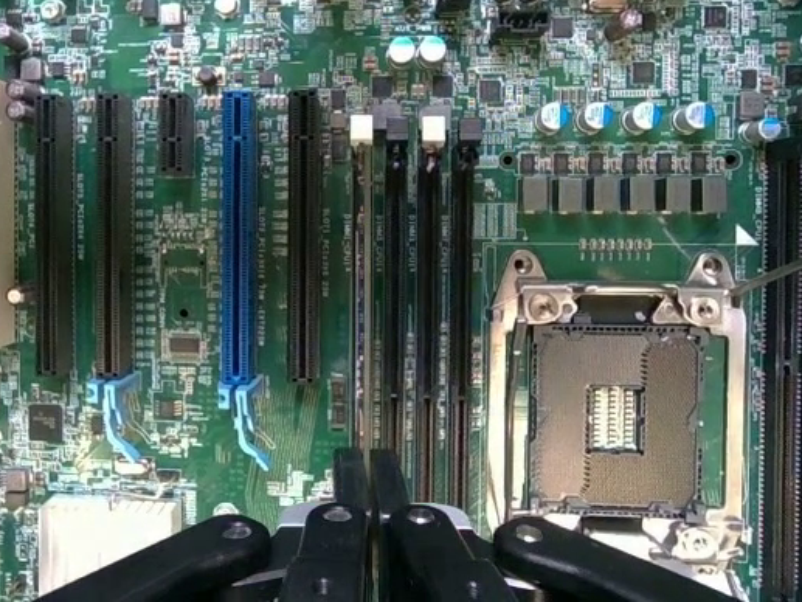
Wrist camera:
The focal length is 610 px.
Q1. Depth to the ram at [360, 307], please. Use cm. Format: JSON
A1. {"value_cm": 19.1}

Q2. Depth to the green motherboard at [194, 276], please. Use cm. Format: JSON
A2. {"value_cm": 19.9}

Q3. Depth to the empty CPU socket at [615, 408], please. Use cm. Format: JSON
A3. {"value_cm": 18.7}

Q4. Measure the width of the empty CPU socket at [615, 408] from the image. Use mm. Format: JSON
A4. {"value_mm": 48}

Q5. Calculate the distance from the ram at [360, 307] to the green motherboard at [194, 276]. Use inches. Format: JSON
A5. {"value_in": 2.2}

